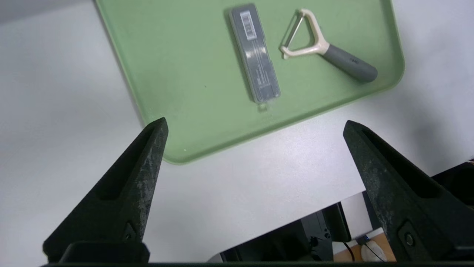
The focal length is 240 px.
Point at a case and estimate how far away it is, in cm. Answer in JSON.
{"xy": [254, 56], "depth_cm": 30.7}
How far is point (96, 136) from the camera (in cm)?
29.8
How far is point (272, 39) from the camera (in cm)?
32.4
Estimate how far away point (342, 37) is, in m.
0.342
